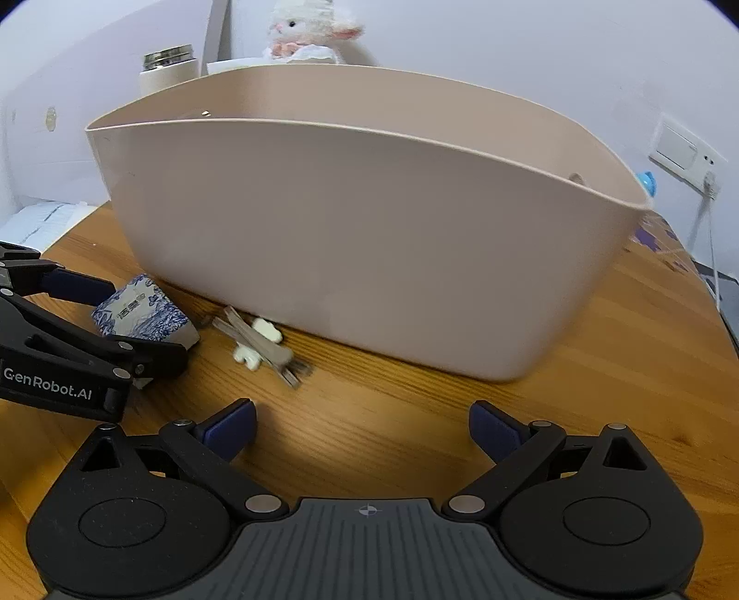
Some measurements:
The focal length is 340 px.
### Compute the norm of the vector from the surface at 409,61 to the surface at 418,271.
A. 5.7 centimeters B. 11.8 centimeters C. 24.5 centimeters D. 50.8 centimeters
D

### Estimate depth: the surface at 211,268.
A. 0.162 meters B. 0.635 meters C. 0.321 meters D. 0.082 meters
A

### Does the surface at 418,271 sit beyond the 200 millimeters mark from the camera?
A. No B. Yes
A

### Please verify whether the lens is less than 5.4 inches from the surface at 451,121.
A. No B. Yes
A

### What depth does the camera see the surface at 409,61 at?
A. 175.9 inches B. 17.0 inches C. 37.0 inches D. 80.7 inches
B

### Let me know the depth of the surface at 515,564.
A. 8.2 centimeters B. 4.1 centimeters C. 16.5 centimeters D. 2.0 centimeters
B

